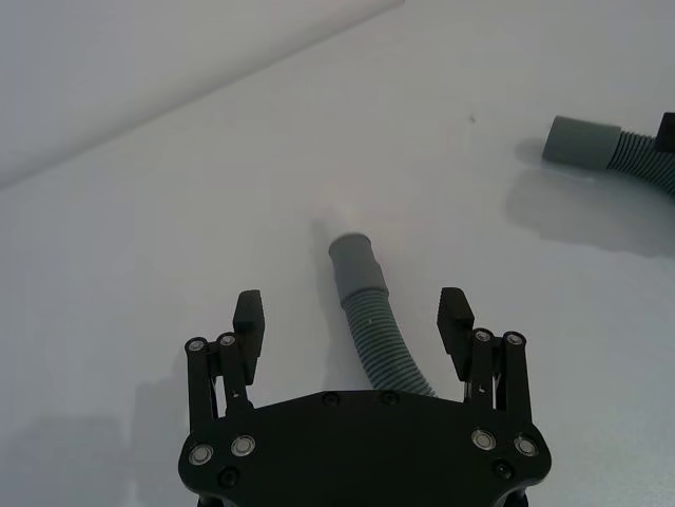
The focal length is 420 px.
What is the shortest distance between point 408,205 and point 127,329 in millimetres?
192

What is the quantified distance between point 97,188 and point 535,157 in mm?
322

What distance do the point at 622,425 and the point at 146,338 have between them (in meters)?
0.258

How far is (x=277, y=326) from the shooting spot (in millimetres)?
241

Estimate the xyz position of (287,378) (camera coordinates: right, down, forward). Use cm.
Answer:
(-2.7, 6.7, 22.6)

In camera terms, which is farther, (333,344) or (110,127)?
(110,127)

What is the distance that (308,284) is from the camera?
25.5 centimetres

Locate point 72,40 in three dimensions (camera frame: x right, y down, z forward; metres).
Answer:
(-0.196, -0.159, 0.305)

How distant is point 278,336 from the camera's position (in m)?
0.238

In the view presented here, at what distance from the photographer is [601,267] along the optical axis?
26.5cm

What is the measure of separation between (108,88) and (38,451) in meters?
0.275

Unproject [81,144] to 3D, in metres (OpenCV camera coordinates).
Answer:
(-0.210, -0.092, 0.340)

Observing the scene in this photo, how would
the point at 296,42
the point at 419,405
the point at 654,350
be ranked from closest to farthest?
the point at 419,405 → the point at 654,350 → the point at 296,42

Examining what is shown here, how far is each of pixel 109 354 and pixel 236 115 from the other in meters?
0.200

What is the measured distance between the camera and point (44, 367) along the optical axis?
0.725 feet

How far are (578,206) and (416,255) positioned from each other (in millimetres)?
129

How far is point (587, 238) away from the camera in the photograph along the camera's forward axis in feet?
0.911

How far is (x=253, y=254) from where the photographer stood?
0.864ft

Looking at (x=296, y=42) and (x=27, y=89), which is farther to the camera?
(x=296, y=42)

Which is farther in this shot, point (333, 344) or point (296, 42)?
point (296, 42)

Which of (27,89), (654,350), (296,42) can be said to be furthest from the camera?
(296,42)

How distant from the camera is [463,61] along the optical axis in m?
0.375

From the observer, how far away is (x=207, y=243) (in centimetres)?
26.5
